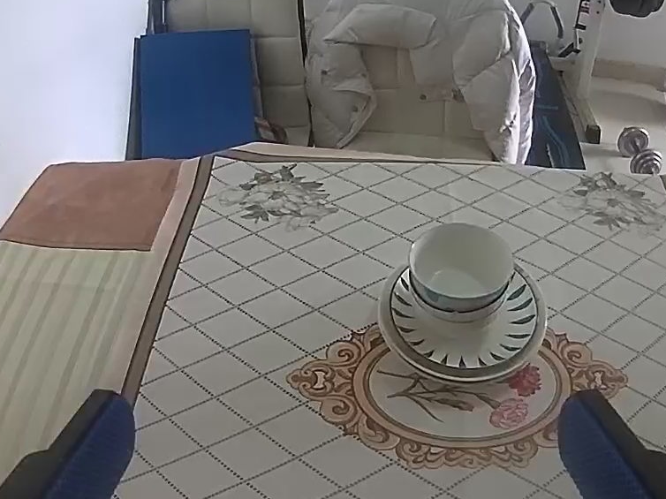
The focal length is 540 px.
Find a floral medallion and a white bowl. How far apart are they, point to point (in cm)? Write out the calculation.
Floral medallion: pixel (361, 388), depth ~ 60.6 cm
White bowl: pixel (464, 264), depth ~ 59.0 cm
Gap in the image plane ~ 18.2 cm
Depth gap = 60.6 - 59.0 = 1.6 cm
Distance = sqrt(gap in the image plane**2 + depth gap**2) = sqrt(18.2**2 + 1.6**2) = 18.3 cm
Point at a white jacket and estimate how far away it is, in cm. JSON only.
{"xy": [459, 29], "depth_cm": 121.3}
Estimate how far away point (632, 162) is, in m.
1.877
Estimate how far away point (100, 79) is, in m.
1.102
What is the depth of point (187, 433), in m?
0.573
